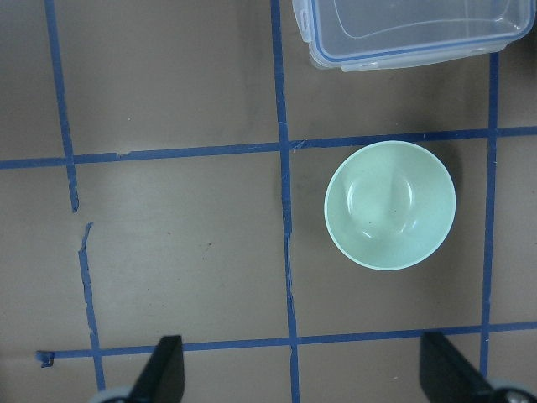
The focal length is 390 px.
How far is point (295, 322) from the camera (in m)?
0.479
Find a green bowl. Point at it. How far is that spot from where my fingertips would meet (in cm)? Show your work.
Where the fingertips would meet: at (298, 342), depth ≈ 16.0 cm
Green bowl: at (390, 203), depth ≈ 45.0 cm
Forward = object depth − fingertip depth = 45.0 − 16.0 = 29.0 cm
Right of the fingertips ≈ 12.7 cm
Down from the fingertips ≈ -5.5 cm
Total distance = √(forward² + right² + down²) = √(29.0² + 12.7² + (-5.5)²) = 32.1 cm
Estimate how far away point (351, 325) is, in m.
0.479
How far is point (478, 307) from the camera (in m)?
0.476
